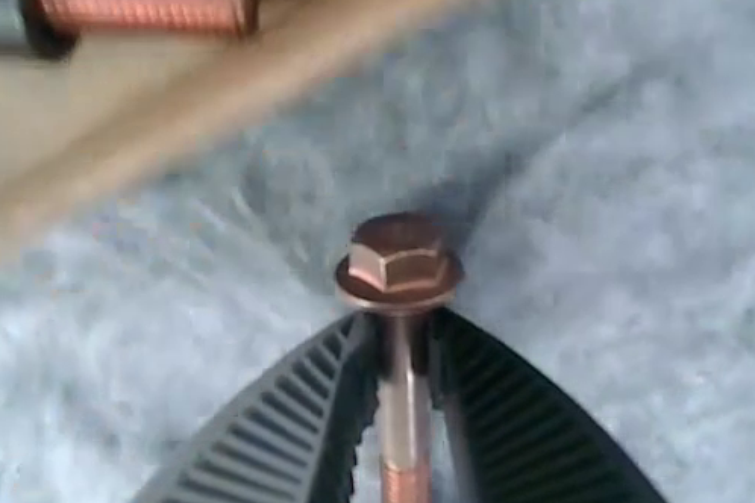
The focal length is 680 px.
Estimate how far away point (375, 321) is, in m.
0.119
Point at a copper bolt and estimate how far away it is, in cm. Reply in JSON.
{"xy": [78, 0], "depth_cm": 9.3}
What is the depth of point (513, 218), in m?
0.125
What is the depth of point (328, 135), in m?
0.118
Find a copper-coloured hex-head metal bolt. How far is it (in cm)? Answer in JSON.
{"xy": [400, 273], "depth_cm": 11.1}
